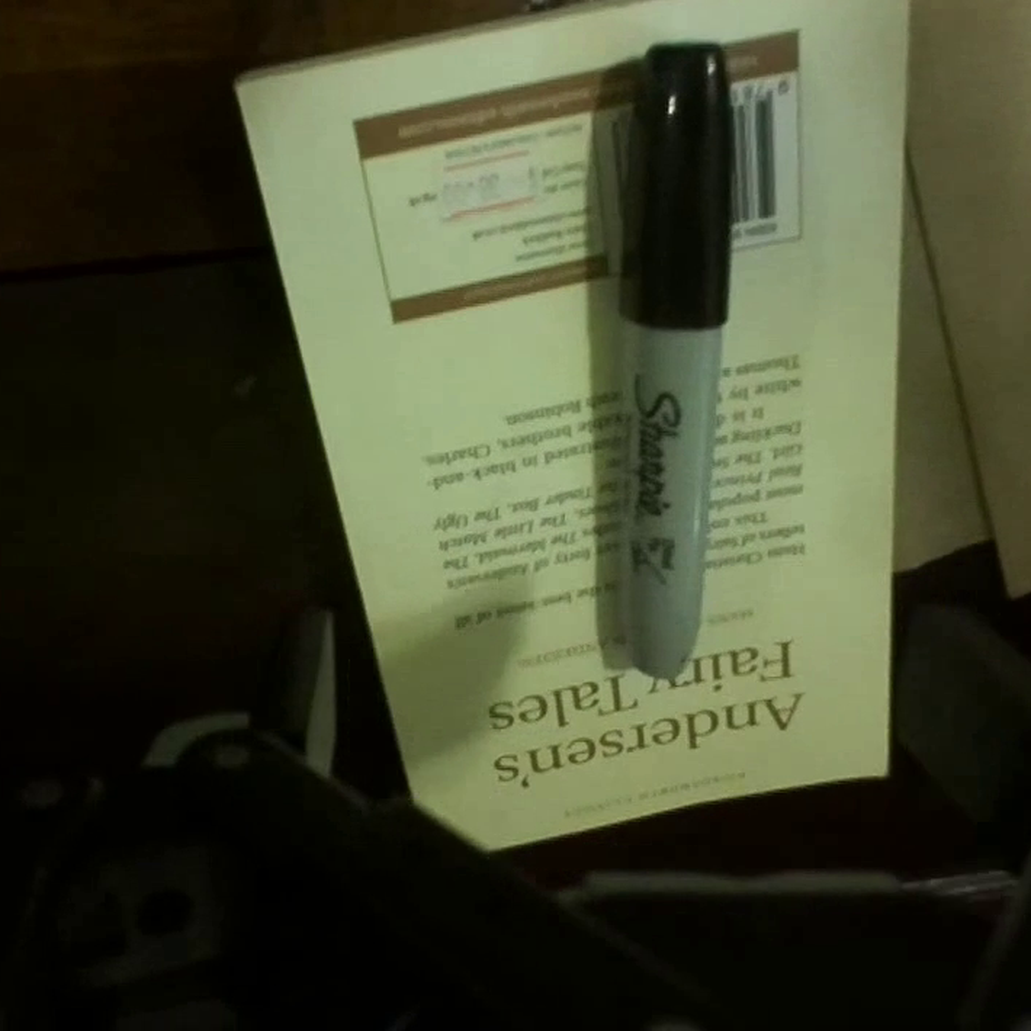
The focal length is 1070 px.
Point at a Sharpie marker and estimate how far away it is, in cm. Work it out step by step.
Location: (677, 363)
Endpoints: (627, 360), (720, 362)
Apparent size = √((720 − 627)² + (362 − 360)²) = 93 px
Physical size ≈ 1.8 cm
Depth = focal length × physical size ÷ apparent size = 1070 × 1.8 ÷ 93 = 20.7 cm
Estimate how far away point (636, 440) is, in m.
0.22
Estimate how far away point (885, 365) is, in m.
0.23
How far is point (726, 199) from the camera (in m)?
0.20
